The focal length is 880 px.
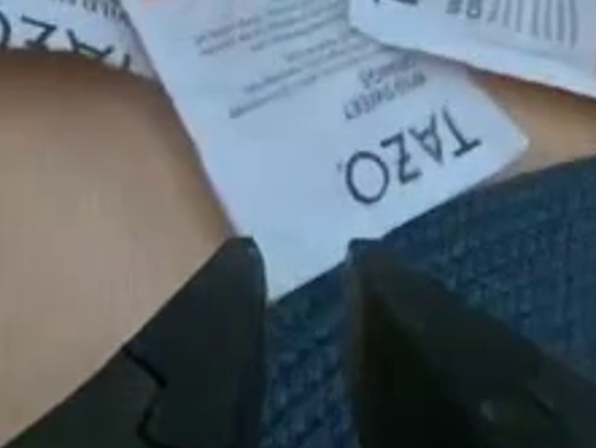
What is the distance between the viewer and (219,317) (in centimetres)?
8.3

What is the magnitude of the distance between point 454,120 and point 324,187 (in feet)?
0.11

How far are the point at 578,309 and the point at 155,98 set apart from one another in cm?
9.1

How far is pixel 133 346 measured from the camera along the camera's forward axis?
76 mm

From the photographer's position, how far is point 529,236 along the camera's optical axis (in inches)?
7.04

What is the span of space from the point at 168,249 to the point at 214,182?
15mm

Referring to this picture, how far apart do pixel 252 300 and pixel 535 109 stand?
12.1 centimetres

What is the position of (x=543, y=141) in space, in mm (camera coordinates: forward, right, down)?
(188, 51, -18)

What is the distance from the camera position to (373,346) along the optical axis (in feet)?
0.30

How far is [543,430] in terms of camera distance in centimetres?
6.6

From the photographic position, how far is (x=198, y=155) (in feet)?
0.53

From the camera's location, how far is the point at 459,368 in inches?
2.98

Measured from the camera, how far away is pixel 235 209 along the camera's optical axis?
16.1 cm

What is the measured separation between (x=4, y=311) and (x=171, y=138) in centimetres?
4.4

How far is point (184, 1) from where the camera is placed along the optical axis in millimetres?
167

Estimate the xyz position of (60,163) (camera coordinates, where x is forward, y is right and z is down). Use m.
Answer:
(0.153, -0.043, -0.011)

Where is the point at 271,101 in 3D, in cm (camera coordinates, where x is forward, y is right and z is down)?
(17.0, -0.6, -2.4)

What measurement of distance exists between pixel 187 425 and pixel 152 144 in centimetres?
10.2
